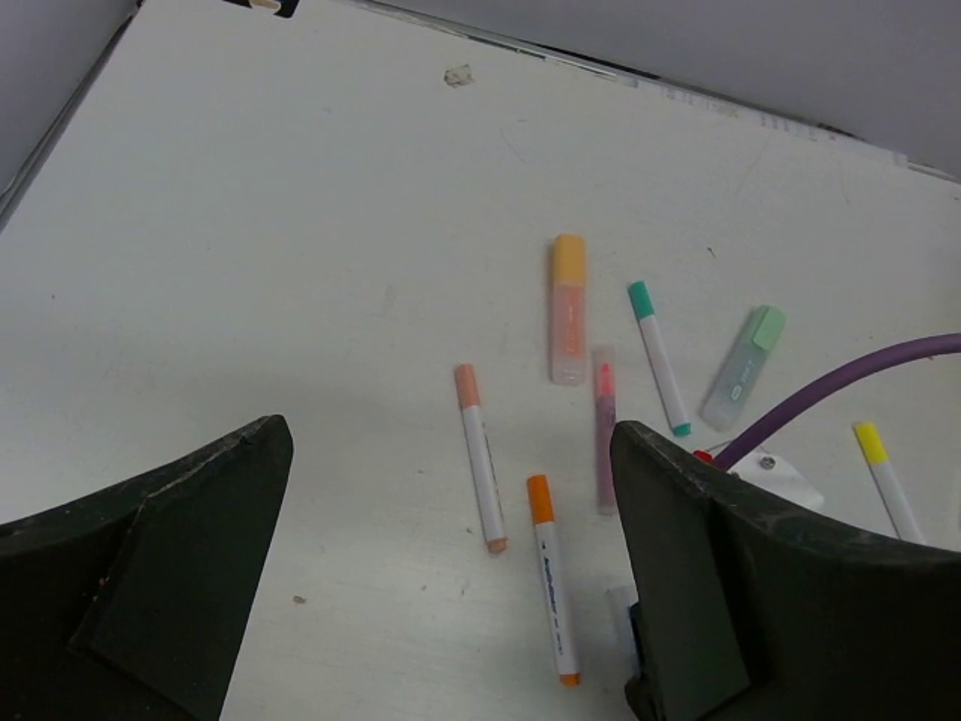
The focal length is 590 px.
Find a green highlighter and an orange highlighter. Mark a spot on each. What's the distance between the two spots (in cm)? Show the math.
Green highlighter: pixel (759, 337), depth ≈ 44.8 cm
Orange highlighter: pixel (542, 509), depth ≈ 37.2 cm
Offset across the image ≈ 20.8 cm
Depth offset = 44.8 − 37.2 = 7.6 cm
Straight-line distance = √(offset across the image² + depth offset²) = √(20.8² + 7.6²) = 22.1 cm
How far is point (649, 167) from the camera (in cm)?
51.8
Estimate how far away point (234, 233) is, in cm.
41.7
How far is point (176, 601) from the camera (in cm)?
9.4
